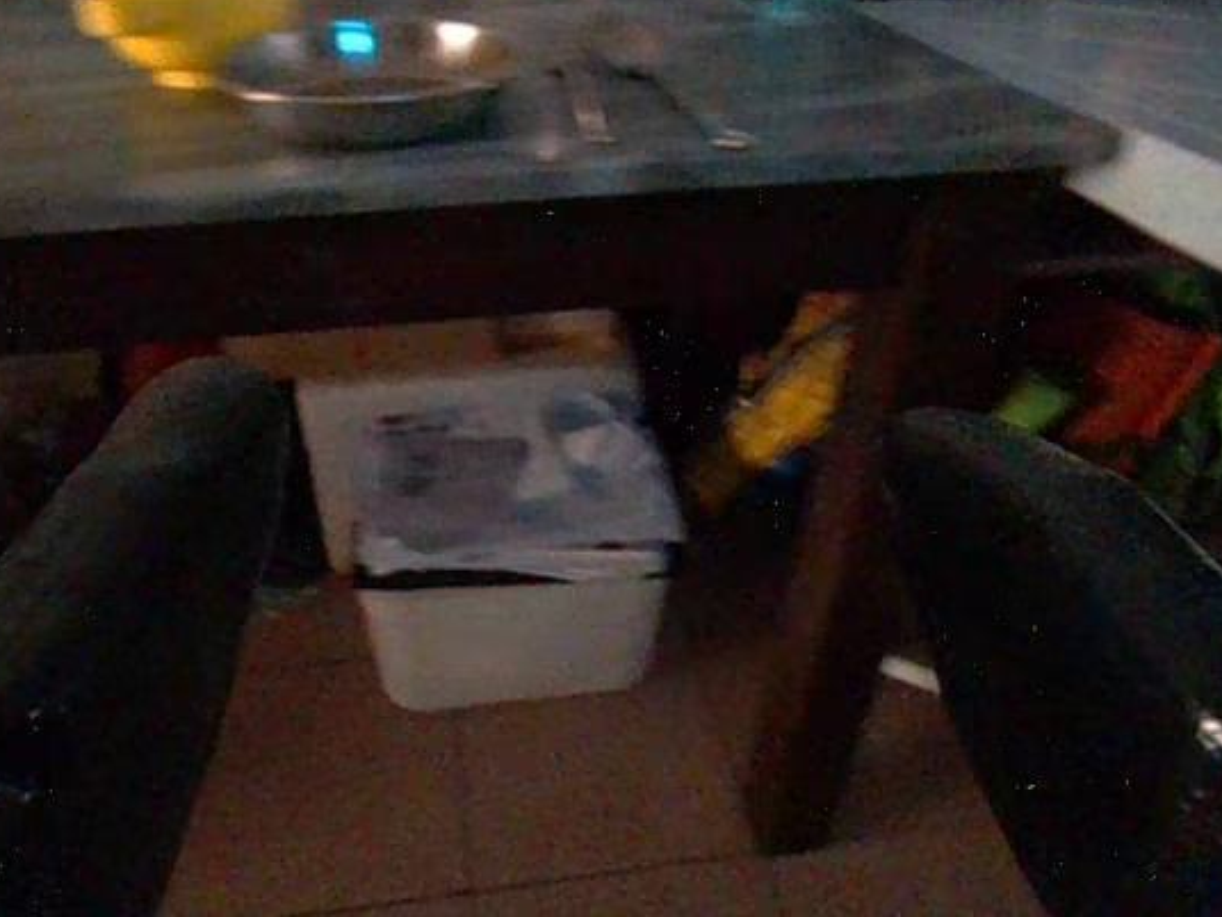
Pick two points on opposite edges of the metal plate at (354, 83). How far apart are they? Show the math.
Real span ≈ 14.0 cm
Opposite edges: (222, 83), (500, 83)
Apparent span = 500 - 222 = 278 px
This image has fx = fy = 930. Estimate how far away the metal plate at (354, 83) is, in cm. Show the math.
Depth = focal length × real span / apparent span = 930 × 14.0 / 278 = 46.8 cm
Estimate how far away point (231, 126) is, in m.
0.468
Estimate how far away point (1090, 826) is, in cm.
6.7
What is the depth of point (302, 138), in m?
0.429
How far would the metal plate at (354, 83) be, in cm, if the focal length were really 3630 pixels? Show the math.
Depth = focal length × real span / apparent span = 3630 × 14.0 / 278 = 182.8 cm
